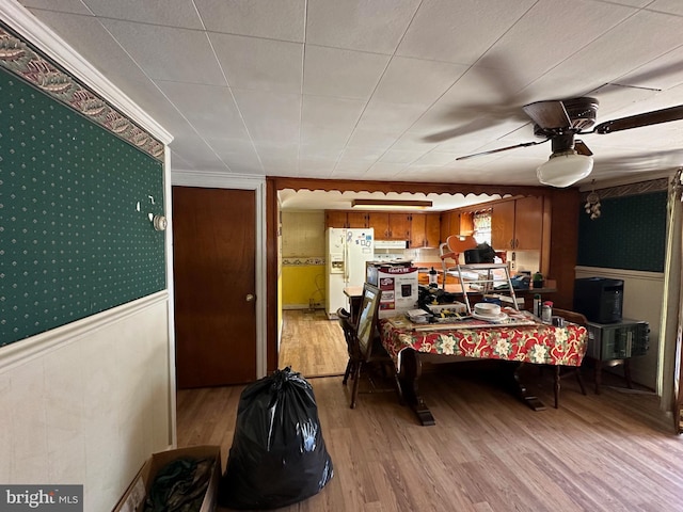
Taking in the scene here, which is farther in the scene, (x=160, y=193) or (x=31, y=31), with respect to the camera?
(x=160, y=193)

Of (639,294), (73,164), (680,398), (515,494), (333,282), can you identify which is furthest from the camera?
(333,282)

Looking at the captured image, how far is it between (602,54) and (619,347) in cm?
283

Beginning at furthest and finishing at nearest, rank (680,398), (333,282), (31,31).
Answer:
(333,282) > (680,398) > (31,31)

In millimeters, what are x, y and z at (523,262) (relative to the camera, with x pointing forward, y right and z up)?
(3770, 2392, -91)

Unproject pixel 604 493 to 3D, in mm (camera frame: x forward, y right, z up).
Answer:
(1614, 1481, -1337)

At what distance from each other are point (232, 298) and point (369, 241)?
3.06 meters

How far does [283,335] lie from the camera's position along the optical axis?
4.41 metres

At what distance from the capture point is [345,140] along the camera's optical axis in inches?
73.6

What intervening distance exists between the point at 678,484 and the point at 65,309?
10.5 ft

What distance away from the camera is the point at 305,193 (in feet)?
13.3

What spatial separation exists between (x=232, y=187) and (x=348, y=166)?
3.83ft

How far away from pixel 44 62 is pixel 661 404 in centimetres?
415

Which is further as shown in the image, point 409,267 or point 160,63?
point 409,267

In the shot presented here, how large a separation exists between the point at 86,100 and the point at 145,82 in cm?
23

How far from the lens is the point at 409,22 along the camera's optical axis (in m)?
0.87

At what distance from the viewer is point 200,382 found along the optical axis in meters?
2.81

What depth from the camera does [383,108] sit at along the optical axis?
1420 mm

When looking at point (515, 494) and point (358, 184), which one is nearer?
point (515, 494)

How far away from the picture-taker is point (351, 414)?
7.79 ft

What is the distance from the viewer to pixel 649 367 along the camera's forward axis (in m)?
2.82

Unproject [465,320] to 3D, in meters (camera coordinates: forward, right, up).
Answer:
(2.32, 1.01, -0.52)

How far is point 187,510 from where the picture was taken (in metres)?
1.38
